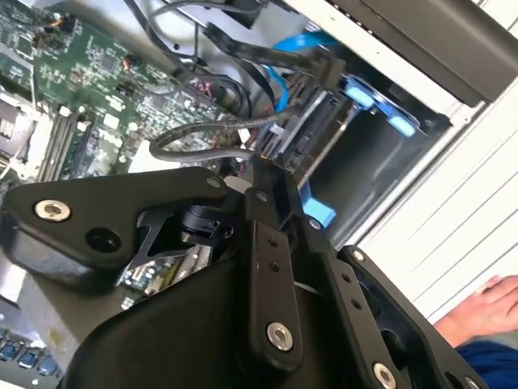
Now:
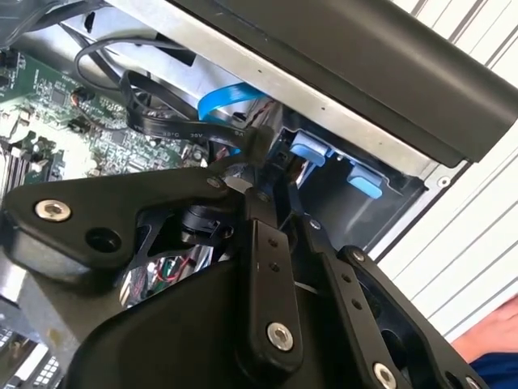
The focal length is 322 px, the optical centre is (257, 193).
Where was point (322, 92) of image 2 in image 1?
[379, 39]
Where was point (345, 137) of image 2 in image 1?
[392, 79]
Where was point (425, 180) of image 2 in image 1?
[451, 117]
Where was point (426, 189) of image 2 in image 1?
[451, 125]
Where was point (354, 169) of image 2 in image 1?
[393, 112]
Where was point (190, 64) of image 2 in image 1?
[249, 27]
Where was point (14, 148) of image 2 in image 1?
[62, 107]
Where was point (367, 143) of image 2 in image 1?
[409, 84]
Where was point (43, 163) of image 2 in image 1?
[87, 123]
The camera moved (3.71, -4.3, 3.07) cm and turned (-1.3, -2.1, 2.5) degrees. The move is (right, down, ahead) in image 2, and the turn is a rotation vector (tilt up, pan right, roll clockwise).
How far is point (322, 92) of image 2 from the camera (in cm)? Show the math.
Match in image 1: (379, 39)
Lens distortion: small
Without the rotation = (379, 39) rotated by (1.3, 2.1, -2.5) degrees = (387, 22)
Disparity in y = 22 - 92 = -70 px
Pixels from centre = 22 - 193 = -171 px
Depth = (focal length × move down - pixels from centre × move ahead) / disparity = (322 × (-4.3) - (-171) × 3.07) / (-70) = (-1384.6 - (-524.97)) / (-70) = -859.63 / (-70) = 12.3 cm
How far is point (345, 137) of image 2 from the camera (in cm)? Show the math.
Match in image 1: (392, 79)
Lens distortion: small
Without the rotation = (392, 79) rotated by (1.3, 2.1, -2.5) degrees = (402, 63)
Disparity in y = 63 - 137 = -74 px
Pixels from centre = 63 - 193 = -130 px
Depth = (focal length × move down - pixels from centre × move ahead) / disparity = (322 × (-4.3) - (-130) × 3.07) / (-74) = (-1384.6 - (-399.1)) / (-74) = -985.5 / (-74) = 13.3 cm
